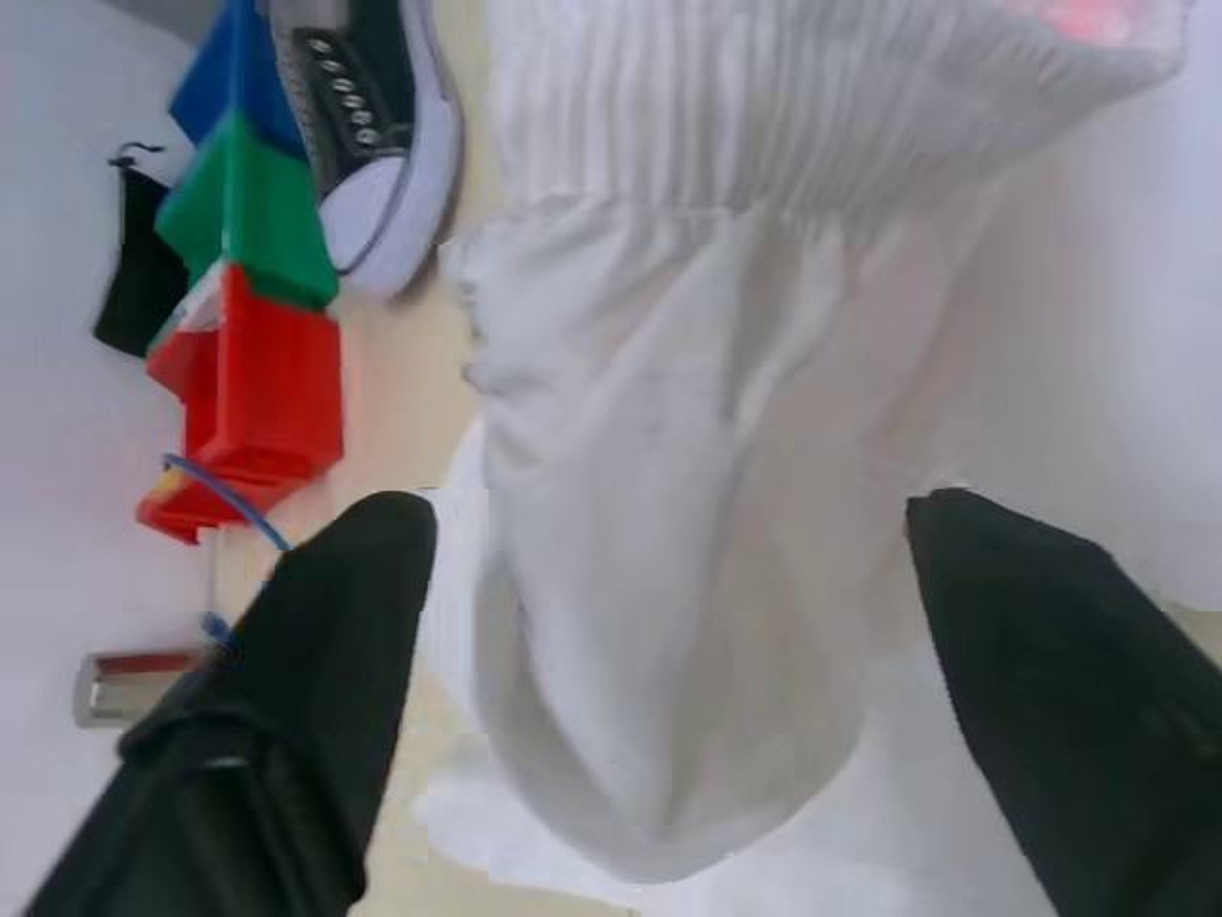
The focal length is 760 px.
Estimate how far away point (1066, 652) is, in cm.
6.8
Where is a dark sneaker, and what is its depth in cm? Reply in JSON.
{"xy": [363, 67], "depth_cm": 43.2}
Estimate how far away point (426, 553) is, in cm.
9.4
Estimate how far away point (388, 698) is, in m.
0.082
